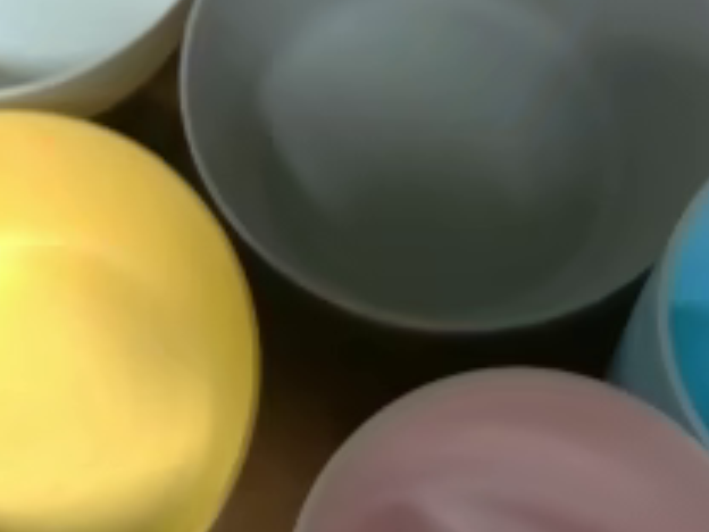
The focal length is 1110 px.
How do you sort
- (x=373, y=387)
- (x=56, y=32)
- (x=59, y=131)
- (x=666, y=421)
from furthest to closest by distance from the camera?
(x=56, y=32) > (x=373, y=387) > (x=59, y=131) > (x=666, y=421)

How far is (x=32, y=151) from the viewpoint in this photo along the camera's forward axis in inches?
9.84

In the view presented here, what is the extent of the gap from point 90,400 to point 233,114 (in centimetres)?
7.9

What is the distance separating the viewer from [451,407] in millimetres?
193

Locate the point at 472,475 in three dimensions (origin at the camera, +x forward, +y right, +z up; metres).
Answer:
(0.245, 0.024, -0.045)

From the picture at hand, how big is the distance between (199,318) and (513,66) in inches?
4.21

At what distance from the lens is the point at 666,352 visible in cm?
19.2

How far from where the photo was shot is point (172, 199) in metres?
0.24

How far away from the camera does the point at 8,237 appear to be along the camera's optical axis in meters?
0.27

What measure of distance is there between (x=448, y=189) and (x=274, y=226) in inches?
1.86

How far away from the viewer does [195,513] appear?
23.2 cm

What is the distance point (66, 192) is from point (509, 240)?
11.0cm

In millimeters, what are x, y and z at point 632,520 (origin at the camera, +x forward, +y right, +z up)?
(224, 52, -49)

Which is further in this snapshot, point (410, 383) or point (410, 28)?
point (410, 28)

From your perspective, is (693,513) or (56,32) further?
(56,32)

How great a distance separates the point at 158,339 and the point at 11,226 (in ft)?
0.15

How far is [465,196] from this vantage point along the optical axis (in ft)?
0.95

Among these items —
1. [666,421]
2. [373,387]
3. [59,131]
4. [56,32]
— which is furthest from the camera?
[56,32]

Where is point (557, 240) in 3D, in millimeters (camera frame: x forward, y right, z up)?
(284, 48, 6)

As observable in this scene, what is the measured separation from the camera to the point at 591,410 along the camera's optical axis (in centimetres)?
19.5

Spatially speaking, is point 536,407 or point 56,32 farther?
point 56,32

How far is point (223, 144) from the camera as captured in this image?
0.26 metres

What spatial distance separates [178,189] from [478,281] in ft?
0.27
